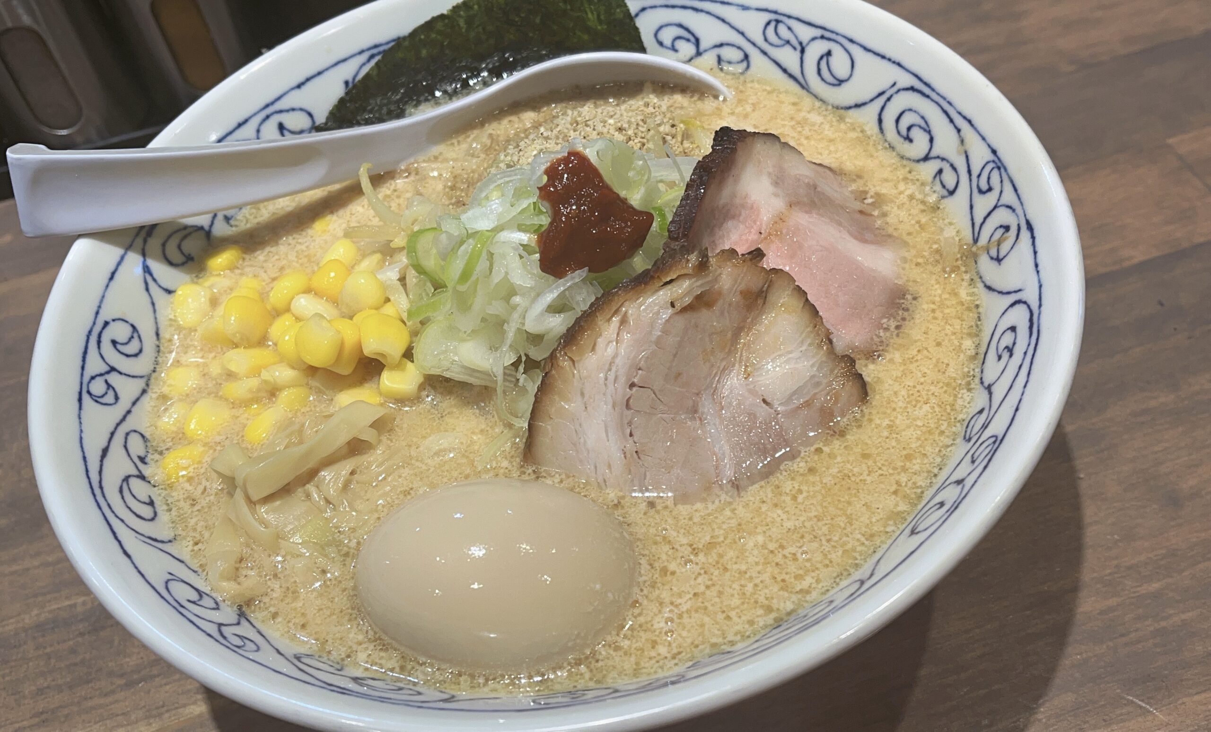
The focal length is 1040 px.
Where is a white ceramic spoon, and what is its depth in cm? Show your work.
Location: (280, 162)
Endpoints: (18, 211), (716, 80)
Span in the image = sqrt((716 - 18)^2 + (211 - 80)^2) = 710 px
Real span ≈ 16.5 cm
Distance = focal length * real span / span in the image = 1040 * 16.5 / 710 = 24.2 cm
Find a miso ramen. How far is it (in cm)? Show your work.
Location: (573, 373)
Endpoints: (155, 440), (978, 300)
Span in the image = sqrt((978 - 155)^2 + (440 - 300)^2) = 835 px
Real span ≈ 17.5 cm
Distance = focal length * real span / span in the image = 1040 * 17.5 / 835 = 21.8 cm
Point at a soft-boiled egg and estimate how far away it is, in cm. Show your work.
Location: (498, 575)
Endpoints: (357, 577), (634, 570)
Span in the image = sqrt((634 - 357)^2 + (577 - 570)^2) = 277 px
Real span ≈ 5.0 cm
Distance = focal length * real span / span in the image = 1040 * 5.0 / 277 = 18.8 cm
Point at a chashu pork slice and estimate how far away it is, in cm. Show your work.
Location: (692, 380)
Endpoints: (530, 423), (827, 344)
Span in the image = sqrt((827 - 530)^2 + (423 - 344)^2) = 307 px
Real span ≈ 6.2 cm
Distance = focal length * real span / span in the image = 1040 * 6.2 / 307 = 21.0 cm
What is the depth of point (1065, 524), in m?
0.21
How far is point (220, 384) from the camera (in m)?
0.24
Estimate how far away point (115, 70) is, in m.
0.32
